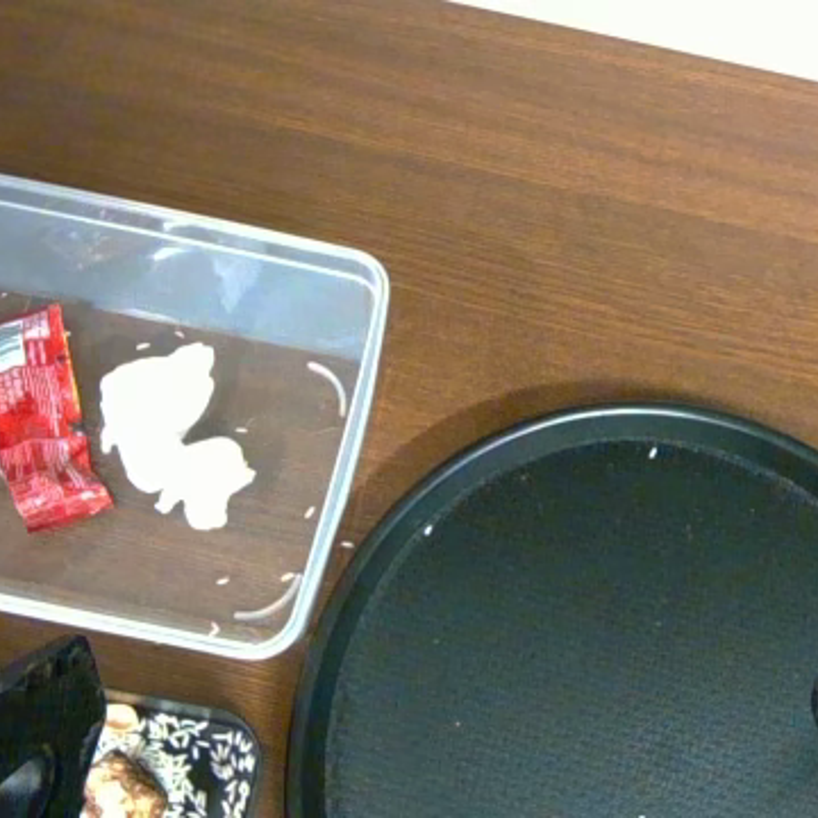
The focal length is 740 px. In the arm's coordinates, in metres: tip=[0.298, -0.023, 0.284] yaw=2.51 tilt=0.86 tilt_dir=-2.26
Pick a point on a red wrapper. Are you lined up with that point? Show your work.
Red wrapper: at (21, 376)
Where the gripper would land if lowered straight down: (417, 706)
Gap right in the image: about -0.219 m
Gap up in the image: about 0.160 m
Image right, in the arm's axes = (cos(yaw), sin(yaw)) = (cos(2.51), sin(2.51)) = (-0.807, 0.590)
Image up, in the arm's axes = (-sin(yaw), cos(yaw)) = (-0.590, -0.807)
Move = gap right * image right + gap up * image up = -0.219 * (-0.807, 0.590) + 0.160 * (-0.590, -0.807) = (0.082, -0.258) m
Goal = tip + move = (0.298, -0.023) + (0.082, -0.258) = (0.380, -0.281) m
Length of the move = sqrt(0.082^2 + (-0.258)^2) = 0.271 m
Lined up (within 0.02 m)? 0.271 >= 0.02, so no
